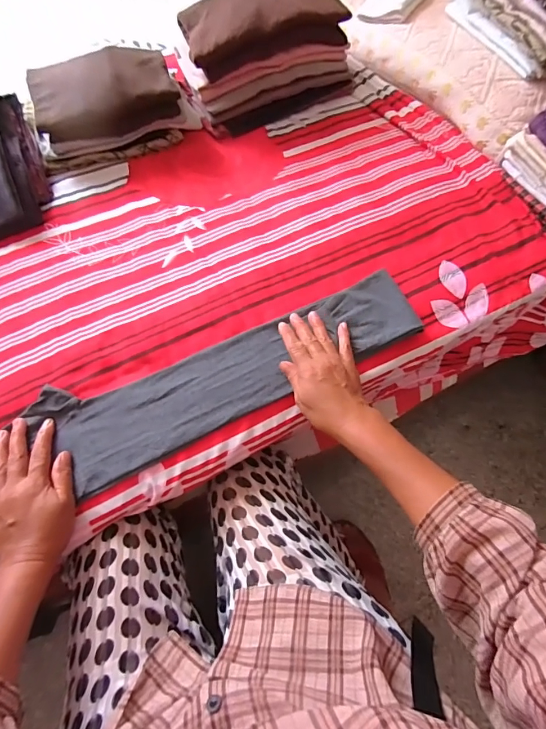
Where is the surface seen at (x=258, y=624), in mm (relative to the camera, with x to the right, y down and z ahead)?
(-15, 276, 423)

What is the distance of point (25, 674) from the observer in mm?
789

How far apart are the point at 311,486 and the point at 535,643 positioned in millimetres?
639

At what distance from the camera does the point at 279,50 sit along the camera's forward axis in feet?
2.25

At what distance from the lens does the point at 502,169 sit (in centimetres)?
65.2

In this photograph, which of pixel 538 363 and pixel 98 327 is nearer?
pixel 98 327

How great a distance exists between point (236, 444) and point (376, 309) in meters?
0.26

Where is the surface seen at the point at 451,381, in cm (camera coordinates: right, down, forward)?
(31.6, 2.9, 70.3)

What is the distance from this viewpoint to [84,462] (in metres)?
0.48

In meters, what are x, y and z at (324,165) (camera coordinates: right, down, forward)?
(0.089, -0.343, 0.688)

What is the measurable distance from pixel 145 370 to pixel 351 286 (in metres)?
0.31

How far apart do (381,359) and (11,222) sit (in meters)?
0.60

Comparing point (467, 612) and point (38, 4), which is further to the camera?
point (38, 4)

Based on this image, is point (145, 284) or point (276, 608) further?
point (145, 284)

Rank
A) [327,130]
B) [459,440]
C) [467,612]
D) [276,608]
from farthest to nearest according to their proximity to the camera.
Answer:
[459,440]
[327,130]
[276,608]
[467,612]

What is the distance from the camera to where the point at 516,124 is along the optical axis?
0.64 meters

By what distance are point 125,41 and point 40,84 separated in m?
0.33

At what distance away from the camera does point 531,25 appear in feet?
2.06

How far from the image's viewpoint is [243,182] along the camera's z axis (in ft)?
2.23

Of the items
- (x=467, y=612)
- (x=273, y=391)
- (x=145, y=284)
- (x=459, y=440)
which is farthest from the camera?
(x=459, y=440)

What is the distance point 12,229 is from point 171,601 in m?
0.59

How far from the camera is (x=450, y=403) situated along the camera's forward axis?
96.0 cm

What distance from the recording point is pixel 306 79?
73.3 centimetres
